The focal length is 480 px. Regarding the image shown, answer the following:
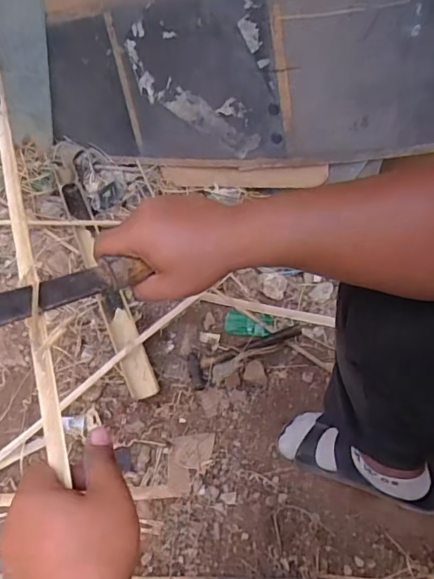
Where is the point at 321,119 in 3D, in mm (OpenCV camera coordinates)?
(225, -363, 1028)

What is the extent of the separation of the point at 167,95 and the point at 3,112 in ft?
2.355

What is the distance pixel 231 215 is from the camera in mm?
404

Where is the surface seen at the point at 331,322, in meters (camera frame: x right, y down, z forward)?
(0.241, 0.070, 1.012)

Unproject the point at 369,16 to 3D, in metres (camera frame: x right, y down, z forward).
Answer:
(0.284, -0.510, 0.900)

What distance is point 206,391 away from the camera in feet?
2.974

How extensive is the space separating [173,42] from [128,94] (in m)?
0.189

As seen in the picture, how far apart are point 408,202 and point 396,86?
2.337 feet

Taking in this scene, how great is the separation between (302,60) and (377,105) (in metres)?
0.185

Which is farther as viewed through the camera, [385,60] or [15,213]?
[385,60]

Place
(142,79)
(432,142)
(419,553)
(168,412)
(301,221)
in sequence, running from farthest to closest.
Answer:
(142,79) > (432,142) > (168,412) > (419,553) > (301,221)

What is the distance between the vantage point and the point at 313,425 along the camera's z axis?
0.833 m

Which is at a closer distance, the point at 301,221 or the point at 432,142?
the point at 301,221

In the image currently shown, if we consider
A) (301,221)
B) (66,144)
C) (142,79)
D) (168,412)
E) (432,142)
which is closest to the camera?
(301,221)

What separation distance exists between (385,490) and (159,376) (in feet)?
1.443

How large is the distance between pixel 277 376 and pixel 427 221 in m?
0.591

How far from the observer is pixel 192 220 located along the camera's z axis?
0.400m

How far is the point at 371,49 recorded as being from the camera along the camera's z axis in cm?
94.0

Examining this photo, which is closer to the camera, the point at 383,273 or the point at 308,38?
the point at 383,273

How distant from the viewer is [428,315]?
1.507 ft

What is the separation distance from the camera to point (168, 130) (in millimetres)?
1223

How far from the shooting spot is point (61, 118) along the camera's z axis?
142.4cm

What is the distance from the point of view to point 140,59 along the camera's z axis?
1.115m
